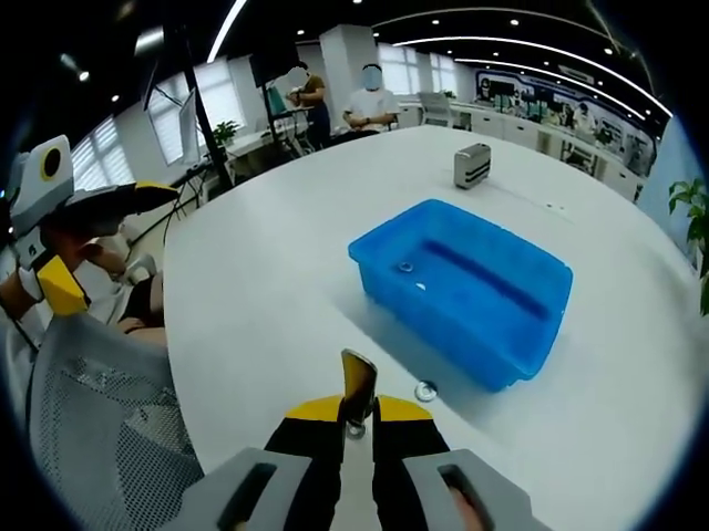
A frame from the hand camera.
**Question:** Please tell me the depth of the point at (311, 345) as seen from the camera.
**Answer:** 19.0 centimetres

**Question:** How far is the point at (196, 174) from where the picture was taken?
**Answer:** 51.1 centimetres

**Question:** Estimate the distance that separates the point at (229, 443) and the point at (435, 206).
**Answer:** 29.1 centimetres

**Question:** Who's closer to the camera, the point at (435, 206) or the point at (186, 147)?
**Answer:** the point at (435, 206)

